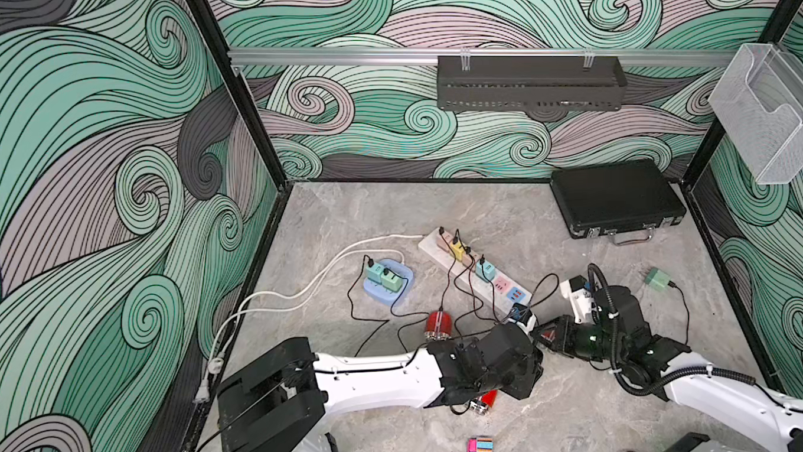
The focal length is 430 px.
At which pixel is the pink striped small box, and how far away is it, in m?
(476, 447), 0.765 m
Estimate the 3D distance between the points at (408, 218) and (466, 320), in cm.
32.9
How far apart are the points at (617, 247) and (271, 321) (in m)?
0.843
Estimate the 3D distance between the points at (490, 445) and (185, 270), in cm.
68.7
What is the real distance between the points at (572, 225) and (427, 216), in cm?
37.9
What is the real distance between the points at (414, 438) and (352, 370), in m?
0.399
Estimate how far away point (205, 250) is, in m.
0.931
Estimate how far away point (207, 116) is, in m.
0.938
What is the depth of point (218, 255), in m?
0.980
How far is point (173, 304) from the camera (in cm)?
83.1
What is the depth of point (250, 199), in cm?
112.6
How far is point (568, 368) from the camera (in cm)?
89.1
